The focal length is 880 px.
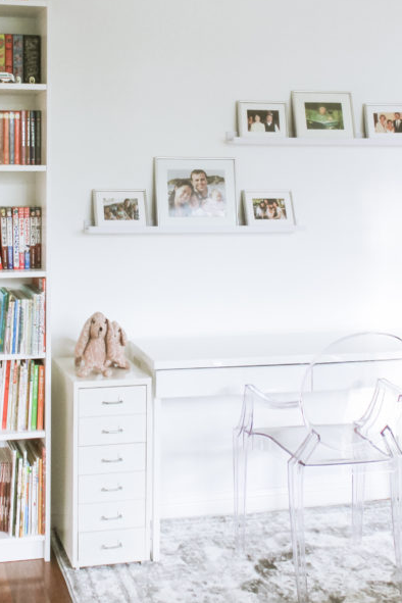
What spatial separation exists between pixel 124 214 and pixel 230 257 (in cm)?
49

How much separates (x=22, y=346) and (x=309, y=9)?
1.81 meters

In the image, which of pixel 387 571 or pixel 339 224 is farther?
pixel 339 224

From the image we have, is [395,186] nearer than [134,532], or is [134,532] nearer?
[134,532]

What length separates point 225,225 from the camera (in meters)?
3.57

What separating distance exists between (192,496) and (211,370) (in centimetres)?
74

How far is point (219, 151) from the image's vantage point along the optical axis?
357cm

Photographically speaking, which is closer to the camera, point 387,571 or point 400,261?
point 387,571

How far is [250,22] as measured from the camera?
354 centimetres

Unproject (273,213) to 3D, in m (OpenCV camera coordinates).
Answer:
(0.30, -0.36, 3.64)

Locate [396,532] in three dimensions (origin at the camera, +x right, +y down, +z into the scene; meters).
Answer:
(0.66, 0.78, 3.10)

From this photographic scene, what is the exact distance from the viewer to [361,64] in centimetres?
371

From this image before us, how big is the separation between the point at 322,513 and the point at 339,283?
0.96 m

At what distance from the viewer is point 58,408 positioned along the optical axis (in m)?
3.37

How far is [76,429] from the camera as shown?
3088mm

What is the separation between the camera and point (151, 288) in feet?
11.6

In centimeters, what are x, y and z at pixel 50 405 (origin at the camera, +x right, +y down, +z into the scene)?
(-55, 38, 320)

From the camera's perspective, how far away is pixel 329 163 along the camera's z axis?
3.72 m

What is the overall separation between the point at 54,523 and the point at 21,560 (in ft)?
1.05

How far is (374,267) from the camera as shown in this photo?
384 cm

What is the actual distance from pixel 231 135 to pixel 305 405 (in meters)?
1.15
